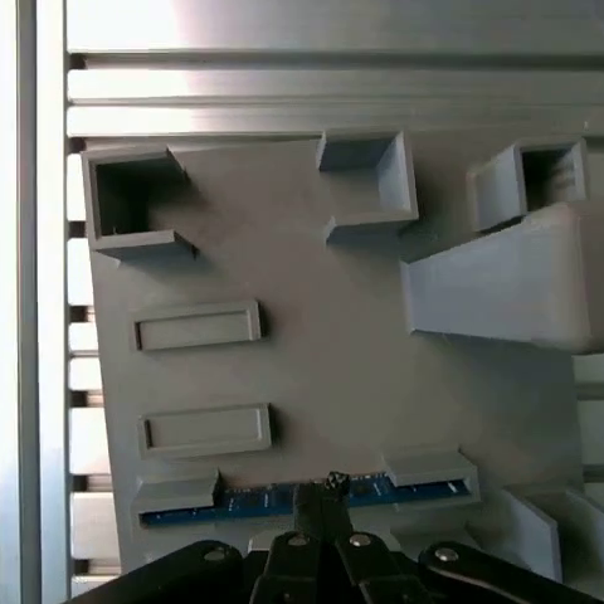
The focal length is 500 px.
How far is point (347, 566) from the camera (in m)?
0.105
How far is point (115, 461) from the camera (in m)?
0.227
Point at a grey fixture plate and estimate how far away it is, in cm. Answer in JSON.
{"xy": [357, 389], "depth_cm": 22.8}
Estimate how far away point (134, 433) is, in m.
0.227
